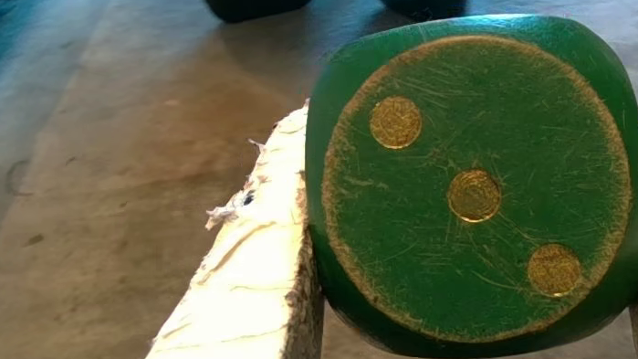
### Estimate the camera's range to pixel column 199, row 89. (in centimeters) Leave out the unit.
121.8

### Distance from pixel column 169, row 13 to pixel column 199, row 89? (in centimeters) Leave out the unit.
32.1

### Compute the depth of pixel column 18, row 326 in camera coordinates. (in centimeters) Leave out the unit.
91.9

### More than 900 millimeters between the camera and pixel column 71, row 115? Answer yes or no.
Yes

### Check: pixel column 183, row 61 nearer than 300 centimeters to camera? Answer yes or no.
Yes

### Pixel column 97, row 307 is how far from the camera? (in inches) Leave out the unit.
35.9

